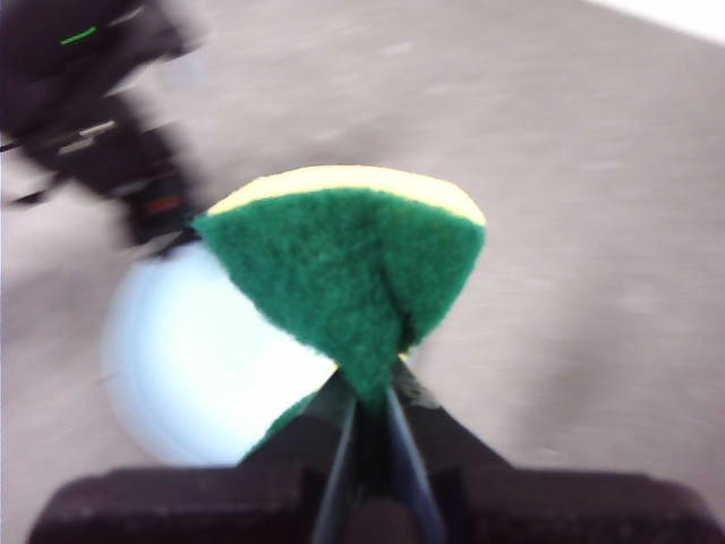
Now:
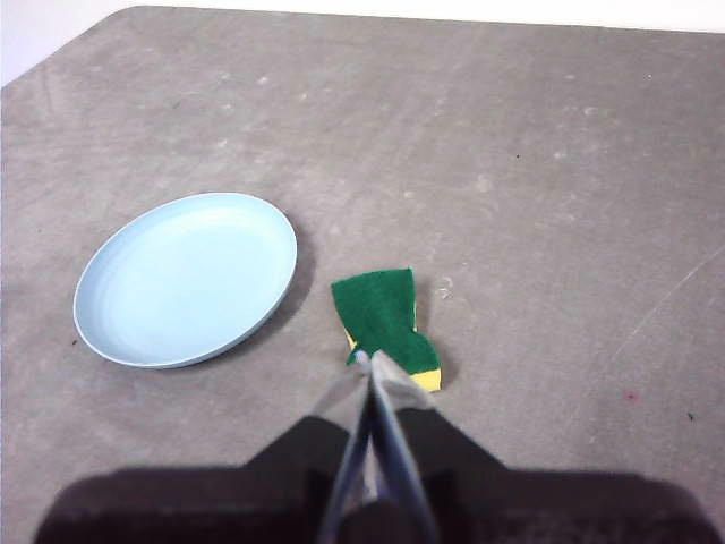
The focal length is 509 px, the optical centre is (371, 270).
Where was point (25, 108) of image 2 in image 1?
hidden
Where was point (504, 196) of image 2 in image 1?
[673, 327]
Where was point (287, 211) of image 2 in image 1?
hidden
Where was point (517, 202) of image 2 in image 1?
[688, 342]
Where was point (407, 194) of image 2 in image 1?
[542, 282]
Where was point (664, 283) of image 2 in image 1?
out of view
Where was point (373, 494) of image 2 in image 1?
moved
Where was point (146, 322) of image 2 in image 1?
[197, 377]
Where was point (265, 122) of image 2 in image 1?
[383, 117]
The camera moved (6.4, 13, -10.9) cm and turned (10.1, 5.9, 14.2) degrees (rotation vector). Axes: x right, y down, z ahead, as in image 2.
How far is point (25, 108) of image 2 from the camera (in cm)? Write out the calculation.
Same point in image 1: hidden, so can't triangulate
Estimated depth ≈ 74.3 cm
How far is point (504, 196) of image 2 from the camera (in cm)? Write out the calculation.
Same point in image 1: (673, 327)
Lens distortion: small
Corrected for the turn = (673, 327) rotated by (-10.1, -5.9, -14.2) degrees = (627, 346)
Disparity in y = 346 - 196 = 150 px
Pixels from centre = 346 - 270 = 76 px
Depth = (focal length × move down - pixels from centre × move ahead) / disparity = (509 × 13 - 76 × (-10.9)) / 150 = (6617 - (-828.4)) / 150 = 7445.4 / 150 = 49.6 cm
